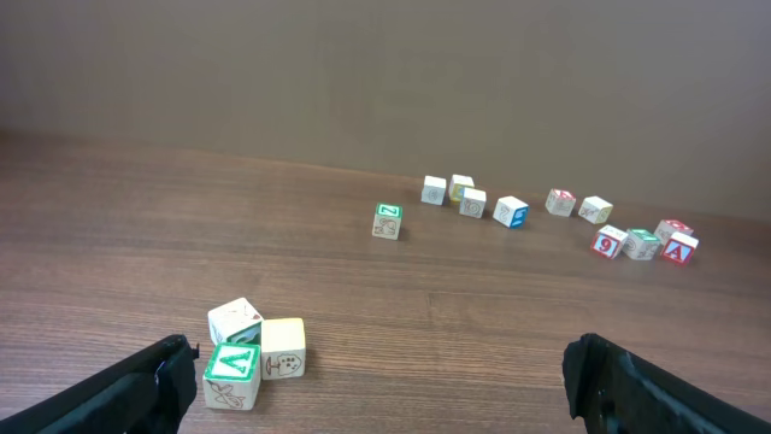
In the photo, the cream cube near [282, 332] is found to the left of the gripper.
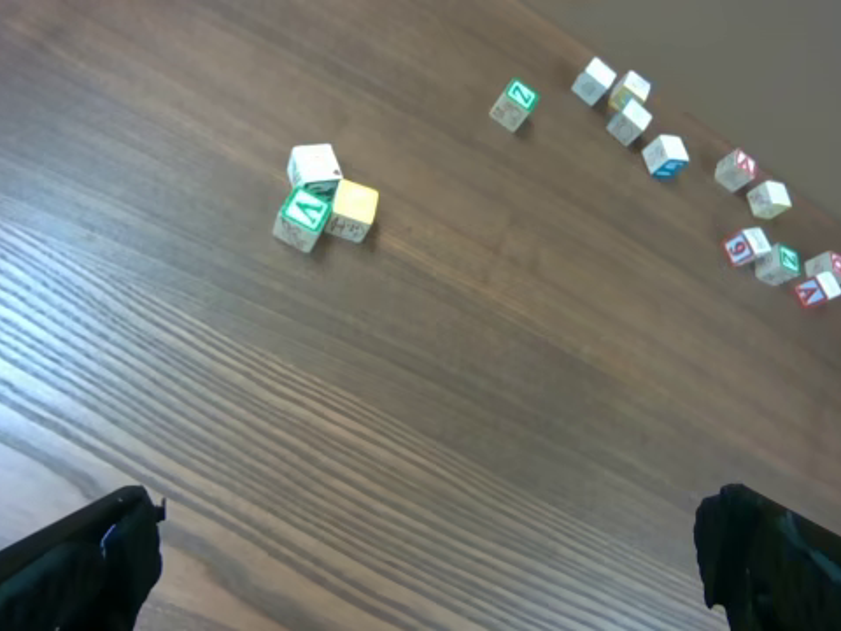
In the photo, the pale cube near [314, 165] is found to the left of the gripper.
